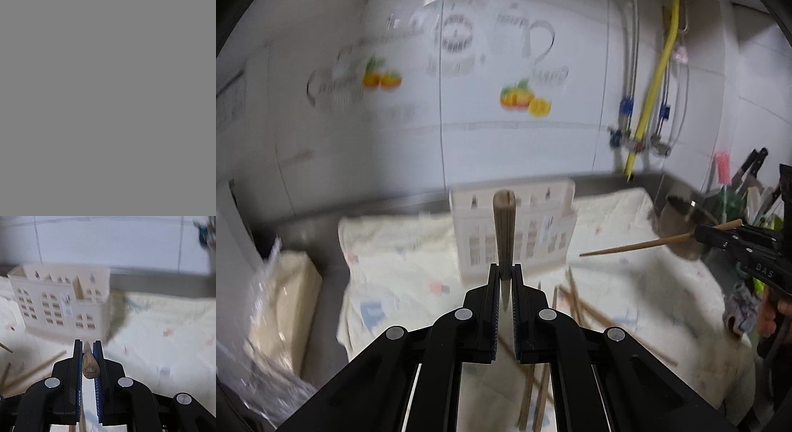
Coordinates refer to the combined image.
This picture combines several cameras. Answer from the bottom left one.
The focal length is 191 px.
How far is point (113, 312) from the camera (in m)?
0.426
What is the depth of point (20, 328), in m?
0.431
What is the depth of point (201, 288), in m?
0.357
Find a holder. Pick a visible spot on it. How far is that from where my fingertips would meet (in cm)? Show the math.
Where the fingertips would meet: pixel (86, 350), depth ~ 12.9 cm
Holder: pixel (61, 301), depth ~ 32.7 cm
Forward = object depth - fingertip depth = 32.7 - 12.9 = 19.8 cm
Right of the fingertips ~ -4.2 cm
Down from the fingertips ~ -3.2 cm
Straight-line distance = sqrt(forward**2 + right**2 + down**2) = sqrt(19.8**2 + (-4.2)**2 + (-3.2)**2) = 20.5 cm
